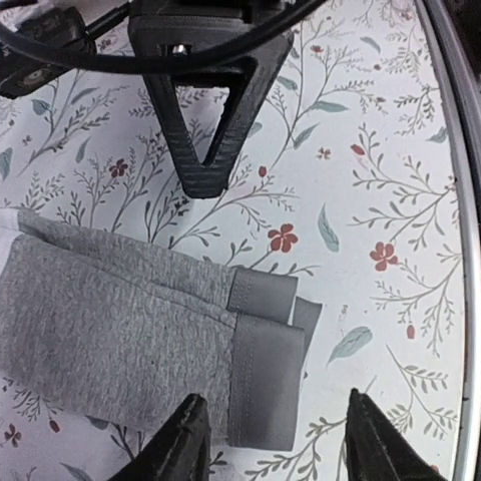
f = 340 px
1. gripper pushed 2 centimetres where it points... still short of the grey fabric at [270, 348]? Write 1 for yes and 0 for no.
1
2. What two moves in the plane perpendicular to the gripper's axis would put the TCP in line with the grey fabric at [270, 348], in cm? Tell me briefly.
Shift 0.4 centimetres to the left and 2.3 centimetres down.
